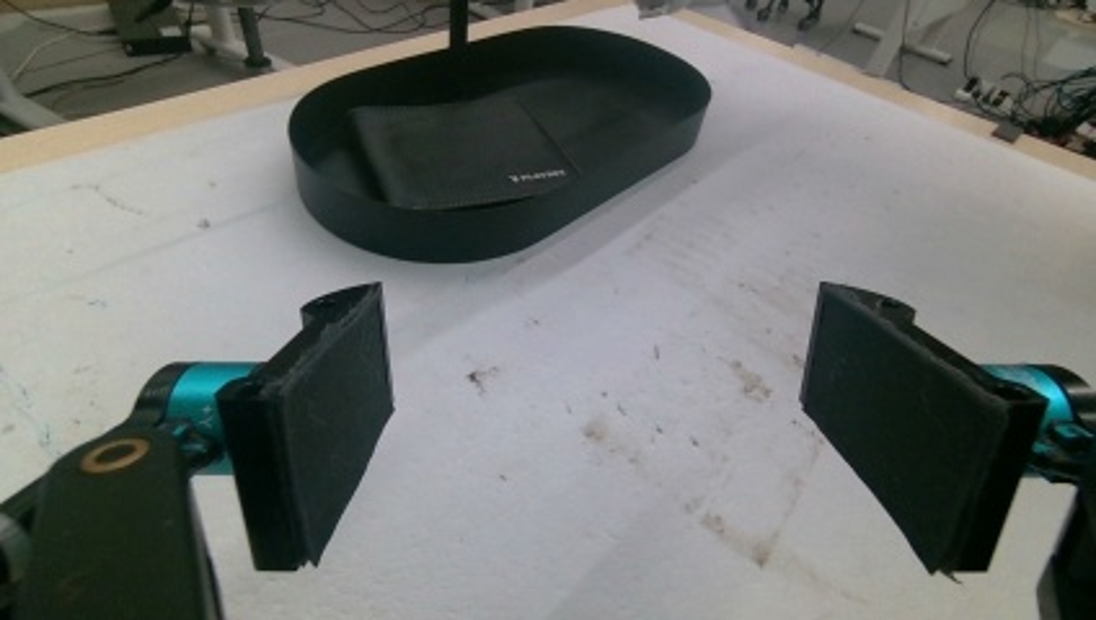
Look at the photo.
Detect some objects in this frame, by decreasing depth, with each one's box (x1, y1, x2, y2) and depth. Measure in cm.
black oval tray: [290, 26, 711, 264]; 42.2 cm
black pouch: [349, 96, 579, 209]; 31.9 cm

